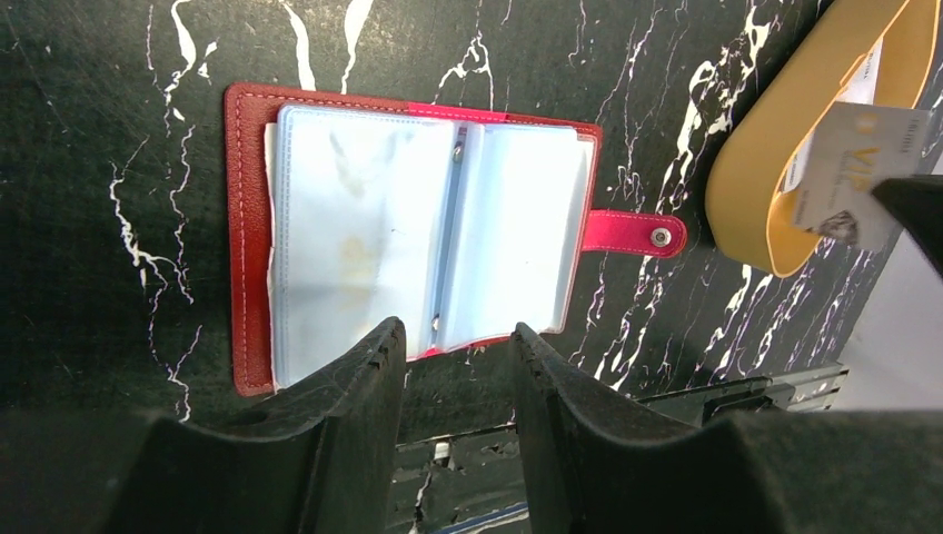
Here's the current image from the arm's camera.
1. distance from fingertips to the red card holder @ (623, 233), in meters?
approximately 0.133 metres
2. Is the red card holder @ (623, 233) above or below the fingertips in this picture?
above
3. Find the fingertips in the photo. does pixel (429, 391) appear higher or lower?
lower
